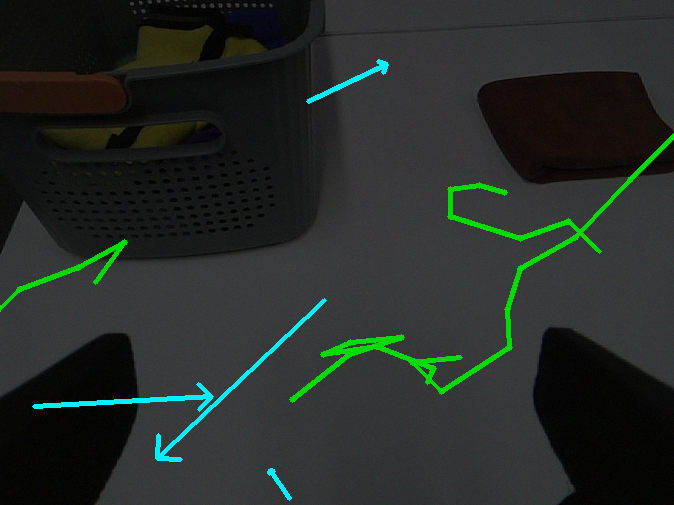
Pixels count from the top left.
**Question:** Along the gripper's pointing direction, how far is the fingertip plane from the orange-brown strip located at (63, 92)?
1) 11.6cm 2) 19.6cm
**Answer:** 2

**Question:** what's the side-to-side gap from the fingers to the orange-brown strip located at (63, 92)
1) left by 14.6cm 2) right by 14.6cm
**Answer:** 1

